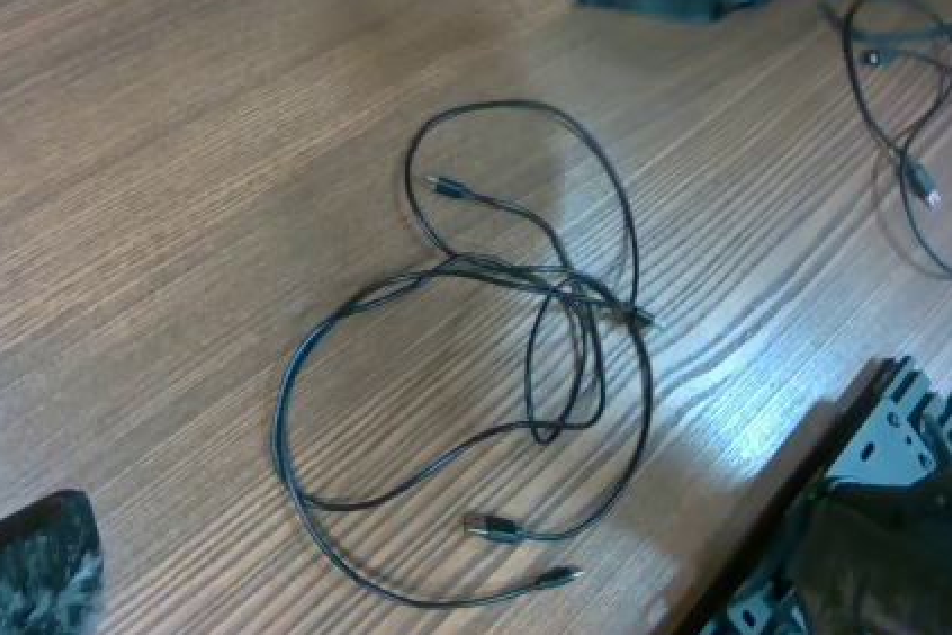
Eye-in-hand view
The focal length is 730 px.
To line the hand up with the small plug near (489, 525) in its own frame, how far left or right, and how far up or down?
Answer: 1.7 cm right; 23.2 cm down.
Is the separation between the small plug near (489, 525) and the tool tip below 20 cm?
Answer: No.
